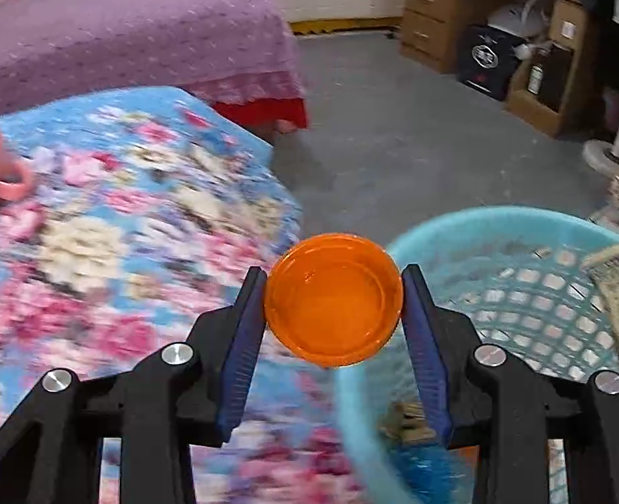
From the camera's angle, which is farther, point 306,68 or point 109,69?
point 306,68

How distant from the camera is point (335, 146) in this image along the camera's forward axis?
1325 millimetres

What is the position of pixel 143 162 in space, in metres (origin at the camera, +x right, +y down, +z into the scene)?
(-0.134, -0.067, 0.306)

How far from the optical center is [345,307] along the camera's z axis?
0.383ft

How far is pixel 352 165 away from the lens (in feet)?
4.069

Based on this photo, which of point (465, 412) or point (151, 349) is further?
point (151, 349)

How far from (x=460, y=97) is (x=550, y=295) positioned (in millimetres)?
1628

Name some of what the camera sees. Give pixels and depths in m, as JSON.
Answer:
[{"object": "floral quilt", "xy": [100, 233], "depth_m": 0.242}]

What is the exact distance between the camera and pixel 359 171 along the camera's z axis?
4.003 ft

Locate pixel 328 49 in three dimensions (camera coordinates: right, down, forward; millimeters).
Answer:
(101, -1141, 2132)

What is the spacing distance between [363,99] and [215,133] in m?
1.356

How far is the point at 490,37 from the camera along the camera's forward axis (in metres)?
1.582

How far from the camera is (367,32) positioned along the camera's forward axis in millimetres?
2448

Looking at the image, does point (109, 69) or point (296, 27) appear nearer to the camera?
point (109, 69)

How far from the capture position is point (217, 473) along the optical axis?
0.150 metres

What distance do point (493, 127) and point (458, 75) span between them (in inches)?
20.35

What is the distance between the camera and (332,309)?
0.117 meters

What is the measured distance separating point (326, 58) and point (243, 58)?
4.036 ft
